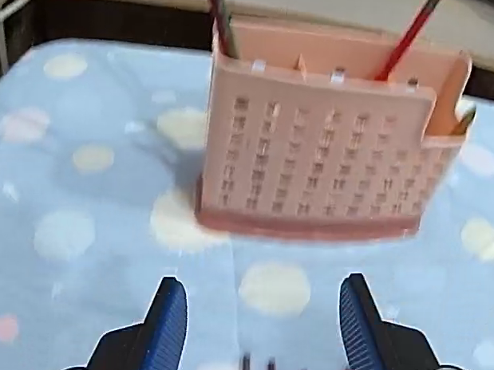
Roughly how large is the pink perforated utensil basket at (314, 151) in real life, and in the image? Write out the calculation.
True span ≈ 15.8 cm
Opposite edges: (323, 240), (345, 31)
Span in pixels = sqrt((345 - 323)^2 + (240 - 31)^2) = 210 px
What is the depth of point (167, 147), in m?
0.424
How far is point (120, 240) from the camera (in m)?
0.346
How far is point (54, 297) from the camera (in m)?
0.302
